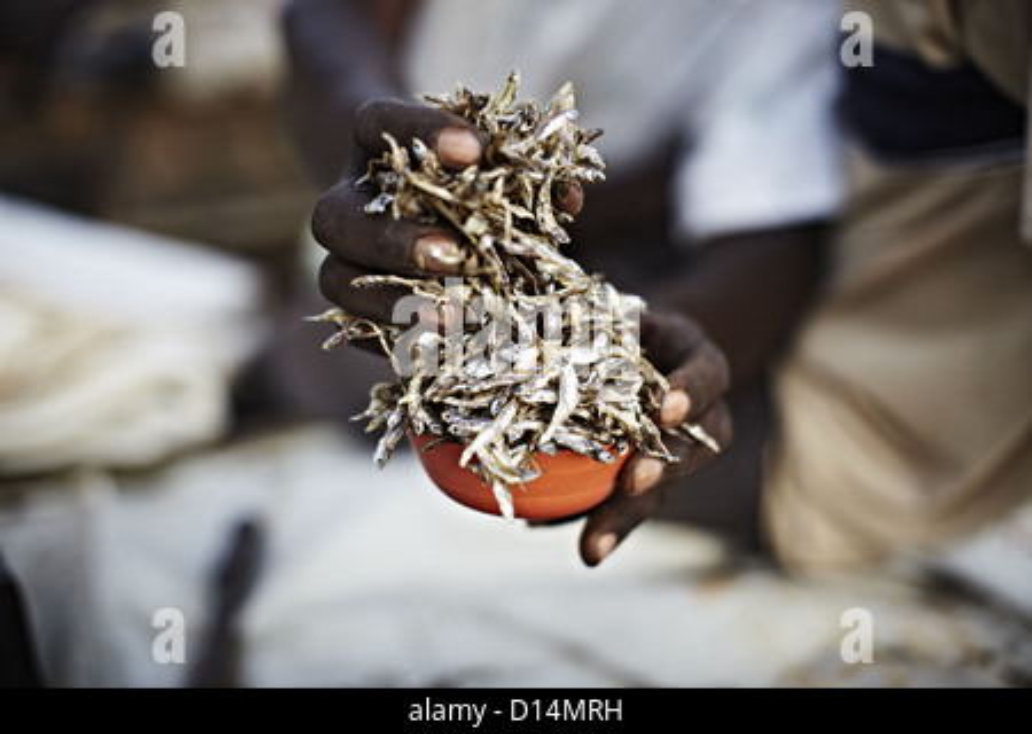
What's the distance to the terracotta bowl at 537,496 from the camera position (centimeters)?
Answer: Around 69.5 cm.
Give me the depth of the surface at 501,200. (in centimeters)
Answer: Around 64.6 cm.
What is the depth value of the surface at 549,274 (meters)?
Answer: Around 0.676 m.
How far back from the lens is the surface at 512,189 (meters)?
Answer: Around 0.656 m.
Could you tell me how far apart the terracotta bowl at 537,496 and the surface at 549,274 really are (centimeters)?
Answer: Around 11.1 cm.
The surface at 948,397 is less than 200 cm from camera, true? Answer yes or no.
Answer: Yes.
